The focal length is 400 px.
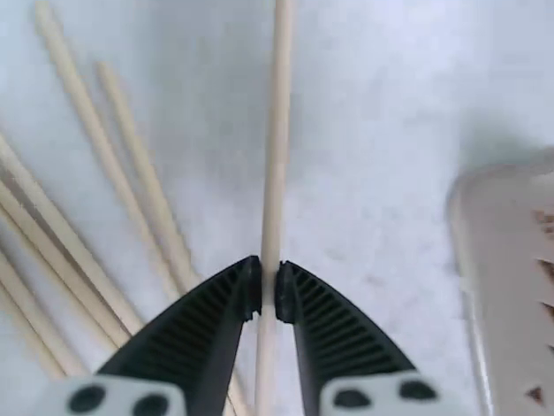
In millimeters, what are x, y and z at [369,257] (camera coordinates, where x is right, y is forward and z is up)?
(41, 176, -22)

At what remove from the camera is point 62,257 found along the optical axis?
156mm

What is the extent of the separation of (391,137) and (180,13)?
98 mm

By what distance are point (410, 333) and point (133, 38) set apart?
0.170 meters

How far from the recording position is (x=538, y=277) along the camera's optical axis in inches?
5.36

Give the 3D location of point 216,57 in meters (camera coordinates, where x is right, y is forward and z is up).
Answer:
(-0.024, 0.157, 0.059)

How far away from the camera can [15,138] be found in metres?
0.148

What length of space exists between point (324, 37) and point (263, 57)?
26 millimetres

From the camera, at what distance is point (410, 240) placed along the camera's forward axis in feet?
0.585

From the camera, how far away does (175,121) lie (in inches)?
6.20

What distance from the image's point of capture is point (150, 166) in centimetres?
15.8

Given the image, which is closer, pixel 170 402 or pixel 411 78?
pixel 170 402

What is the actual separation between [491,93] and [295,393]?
0.158 m

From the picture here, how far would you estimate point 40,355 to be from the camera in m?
0.162

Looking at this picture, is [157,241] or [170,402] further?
[157,241]

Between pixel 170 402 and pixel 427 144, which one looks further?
pixel 427 144

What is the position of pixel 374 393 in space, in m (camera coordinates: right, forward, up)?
(0.018, 0.074, -0.035)

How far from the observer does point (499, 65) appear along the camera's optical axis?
0.174m

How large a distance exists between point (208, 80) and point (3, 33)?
0.074 metres

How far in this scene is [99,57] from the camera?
150 mm

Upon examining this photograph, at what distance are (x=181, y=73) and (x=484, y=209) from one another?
0.433 ft
